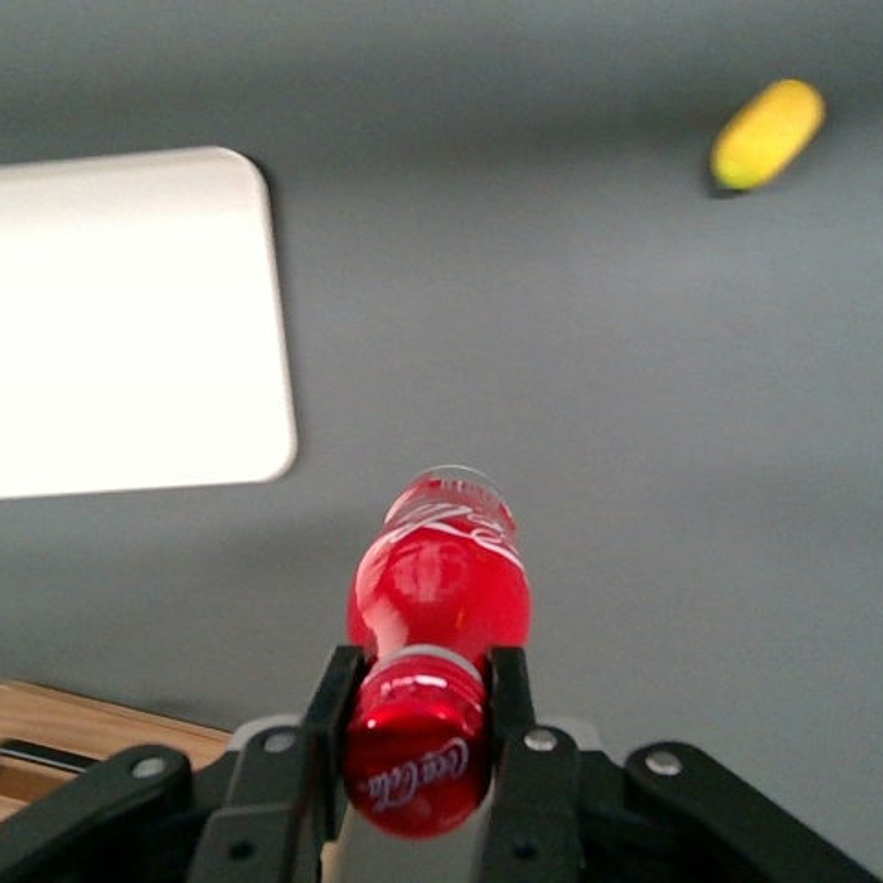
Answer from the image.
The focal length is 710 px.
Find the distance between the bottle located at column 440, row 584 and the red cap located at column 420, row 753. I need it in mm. 47
